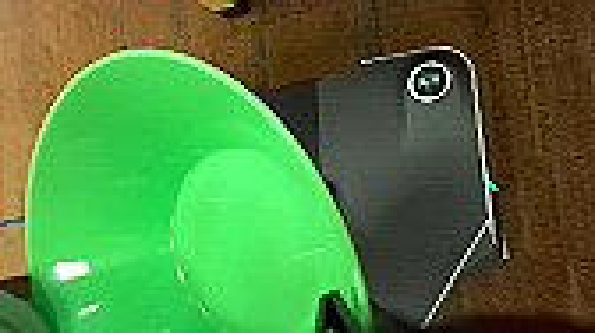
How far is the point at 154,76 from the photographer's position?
143 millimetres

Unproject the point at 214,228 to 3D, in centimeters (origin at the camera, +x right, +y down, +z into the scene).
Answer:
(-4.5, 3.4, 17.4)

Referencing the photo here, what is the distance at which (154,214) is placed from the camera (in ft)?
0.61

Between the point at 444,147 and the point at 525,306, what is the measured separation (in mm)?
439

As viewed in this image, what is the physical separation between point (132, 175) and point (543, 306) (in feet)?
2.48

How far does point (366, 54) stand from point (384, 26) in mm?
72

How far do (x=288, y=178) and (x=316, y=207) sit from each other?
2.9cm

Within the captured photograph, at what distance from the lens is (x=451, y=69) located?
1.392 ft

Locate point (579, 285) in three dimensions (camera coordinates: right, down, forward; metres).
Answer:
(0.517, 0.218, 0.585)

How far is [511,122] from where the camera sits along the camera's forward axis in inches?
24.64

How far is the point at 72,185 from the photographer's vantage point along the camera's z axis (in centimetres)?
17.2

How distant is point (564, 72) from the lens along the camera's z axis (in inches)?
23.15

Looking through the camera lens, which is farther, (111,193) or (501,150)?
(501,150)

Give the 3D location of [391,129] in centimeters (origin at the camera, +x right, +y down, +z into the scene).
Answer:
(13.4, -5.3, 45.4)

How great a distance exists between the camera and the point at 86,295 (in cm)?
17.4

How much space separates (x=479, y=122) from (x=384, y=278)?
0.805 feet

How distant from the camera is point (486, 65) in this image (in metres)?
0.64

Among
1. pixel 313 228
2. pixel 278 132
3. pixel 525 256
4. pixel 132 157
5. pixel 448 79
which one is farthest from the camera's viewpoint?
pixel 525 256

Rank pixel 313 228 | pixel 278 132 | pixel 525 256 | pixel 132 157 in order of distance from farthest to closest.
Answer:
1. pixel 525 256
2. pixel 132 157
3. pixel 313 228
4. pixel 278 132

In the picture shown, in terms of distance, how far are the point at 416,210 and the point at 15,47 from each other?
2055 millimetres

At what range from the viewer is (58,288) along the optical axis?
0.567 feet

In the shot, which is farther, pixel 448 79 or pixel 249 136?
pixel 448 79

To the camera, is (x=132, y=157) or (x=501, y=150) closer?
(x=132, y=157)
